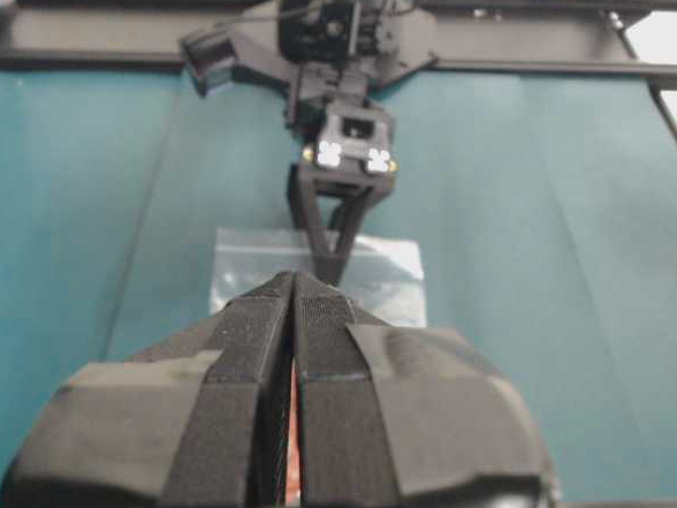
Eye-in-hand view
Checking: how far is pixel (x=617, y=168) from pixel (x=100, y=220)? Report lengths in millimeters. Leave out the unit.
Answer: 411
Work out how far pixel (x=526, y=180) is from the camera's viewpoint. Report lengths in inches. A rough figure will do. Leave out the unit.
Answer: 23
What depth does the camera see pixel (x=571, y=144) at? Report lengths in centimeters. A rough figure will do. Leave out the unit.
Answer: 63
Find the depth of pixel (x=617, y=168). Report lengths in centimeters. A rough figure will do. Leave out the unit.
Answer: 60
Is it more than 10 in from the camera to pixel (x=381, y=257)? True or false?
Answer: True
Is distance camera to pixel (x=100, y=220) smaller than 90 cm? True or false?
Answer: True
